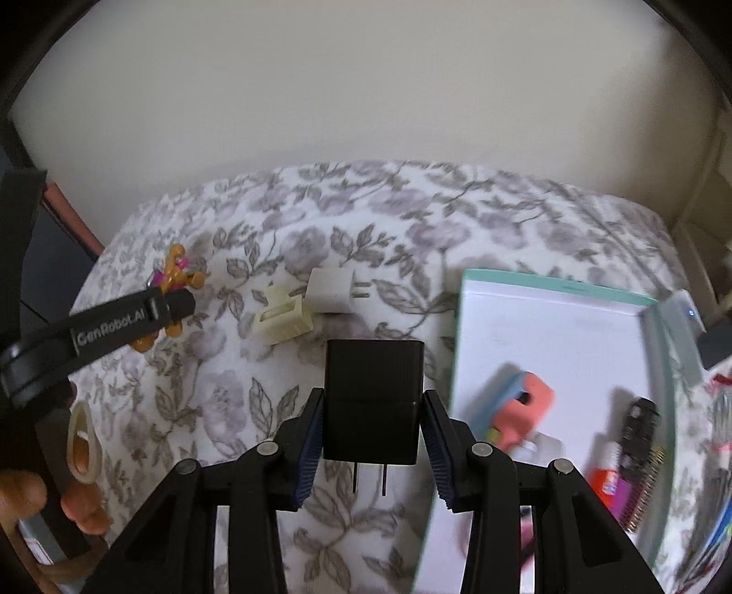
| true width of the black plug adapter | 4 cm |
